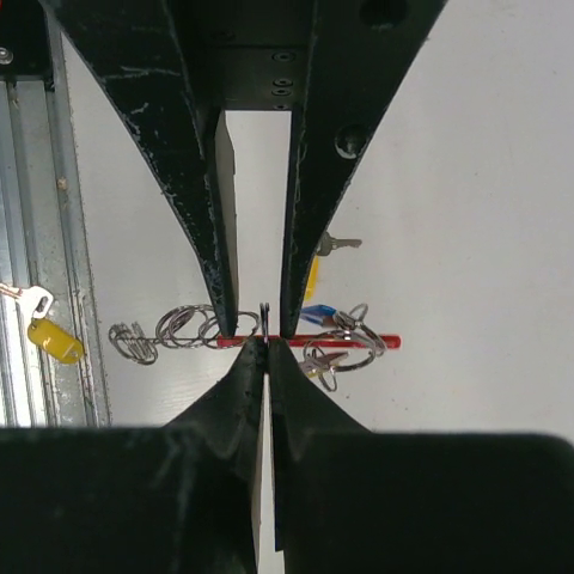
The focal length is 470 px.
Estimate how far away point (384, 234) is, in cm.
46.2
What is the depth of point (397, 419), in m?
0.45
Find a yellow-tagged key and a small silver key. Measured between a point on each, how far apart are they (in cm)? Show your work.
Yellow-tagged key: at (63, 347), depth: about 38.4 cm
Small silver key: at (35, 299), depth: about 38.4 cm
Gap across the image: about 4.6 cm
Depth gap = 38.4 - 38.4 = 0.0 cm
Distance = sqrt(gap across the image^2 + depth gap^2) = sqrt(4.6^2 + 0.0^2) = 4.6 cm
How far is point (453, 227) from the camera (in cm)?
48.2
